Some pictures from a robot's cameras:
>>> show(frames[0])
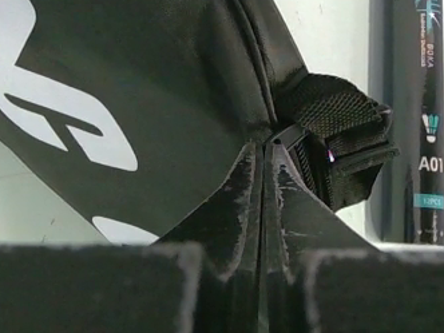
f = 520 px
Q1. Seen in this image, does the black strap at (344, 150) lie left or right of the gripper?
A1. right

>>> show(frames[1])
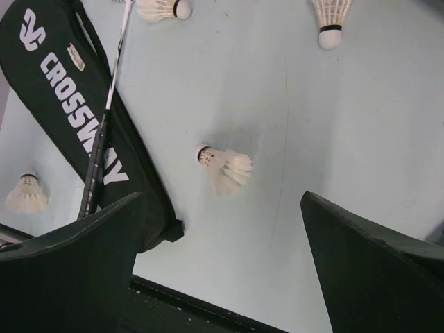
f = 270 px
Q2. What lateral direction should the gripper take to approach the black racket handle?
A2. left

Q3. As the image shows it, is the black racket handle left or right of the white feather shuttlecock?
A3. left

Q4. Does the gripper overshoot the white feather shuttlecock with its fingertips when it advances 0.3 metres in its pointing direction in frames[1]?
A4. yes

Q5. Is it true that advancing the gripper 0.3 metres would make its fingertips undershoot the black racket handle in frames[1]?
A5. no

